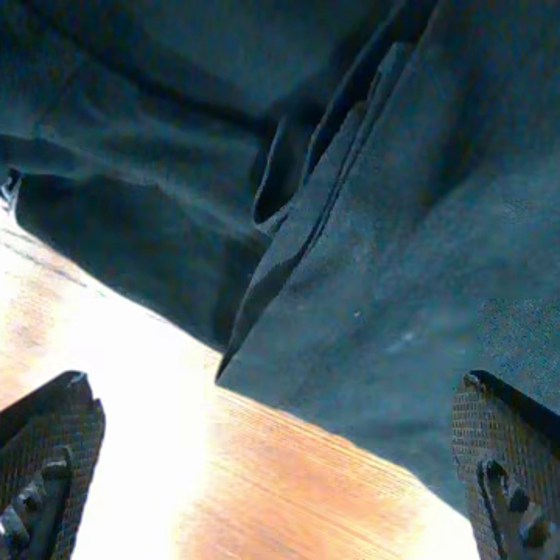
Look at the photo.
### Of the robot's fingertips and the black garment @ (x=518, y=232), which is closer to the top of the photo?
the black garment @ (x=518, y=232)

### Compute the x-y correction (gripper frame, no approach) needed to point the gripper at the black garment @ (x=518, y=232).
5.7cm to the right and 3.2cm up

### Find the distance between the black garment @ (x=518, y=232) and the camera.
11.7cm

